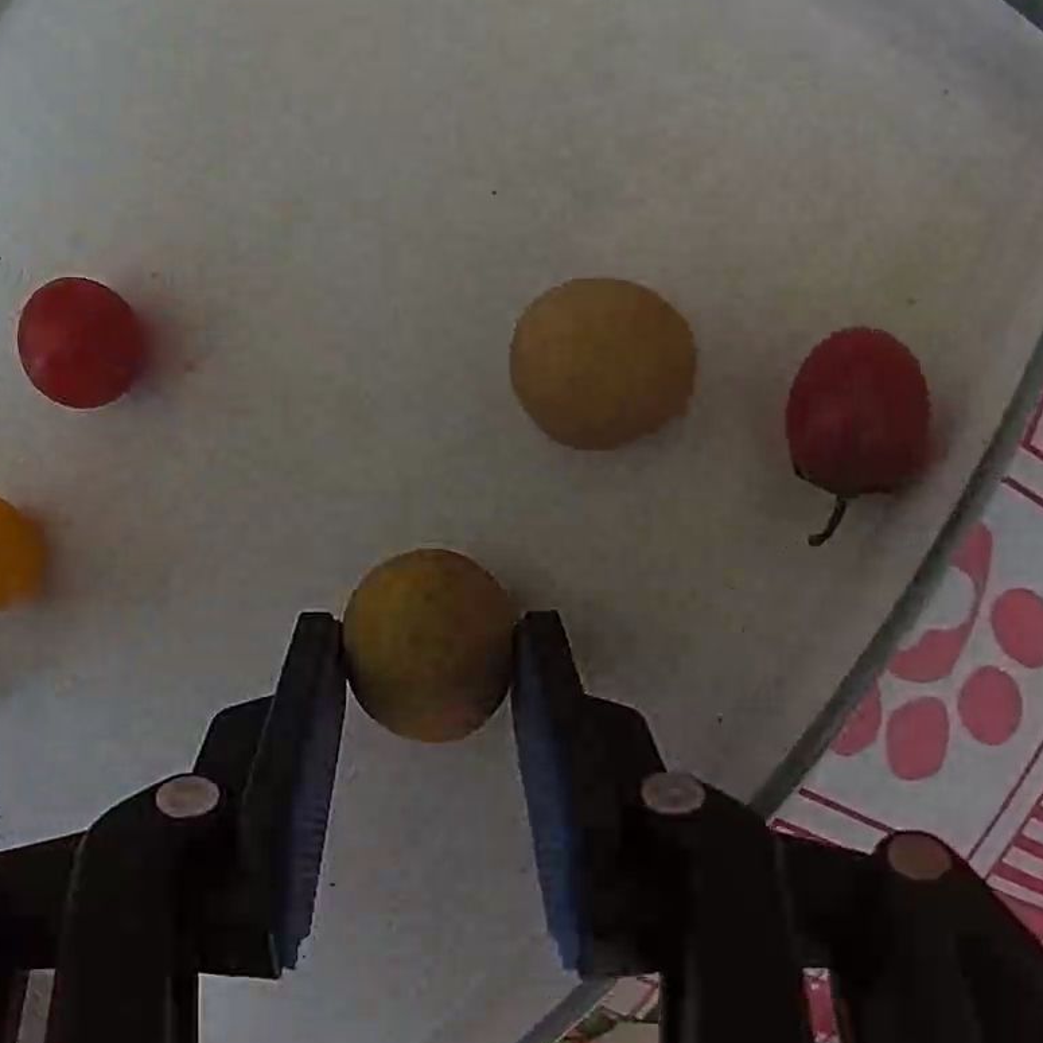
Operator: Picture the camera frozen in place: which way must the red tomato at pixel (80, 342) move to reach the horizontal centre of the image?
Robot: right
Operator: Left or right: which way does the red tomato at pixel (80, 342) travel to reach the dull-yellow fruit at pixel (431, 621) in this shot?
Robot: right
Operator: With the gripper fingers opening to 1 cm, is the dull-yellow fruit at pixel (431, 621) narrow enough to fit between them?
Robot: no
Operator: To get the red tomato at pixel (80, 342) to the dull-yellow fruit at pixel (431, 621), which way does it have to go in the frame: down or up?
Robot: down
